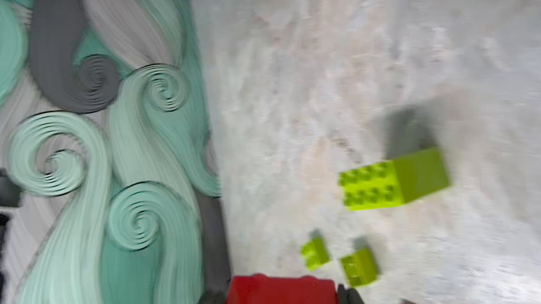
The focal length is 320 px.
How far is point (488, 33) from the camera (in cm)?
20.9
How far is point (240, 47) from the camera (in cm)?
51.5
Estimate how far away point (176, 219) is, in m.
0.776
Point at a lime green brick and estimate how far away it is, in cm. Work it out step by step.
Position in the image: (391, 183)
Edges: (344, 196), (445, 168)
Size in the image = √((445 - 344)² + (196 - 168)²) = 105 px
True size ≈ 7.8 cm
Depth = focal length × true size / size in the image = 320 × 7.8 / 105 = 23.8 cm
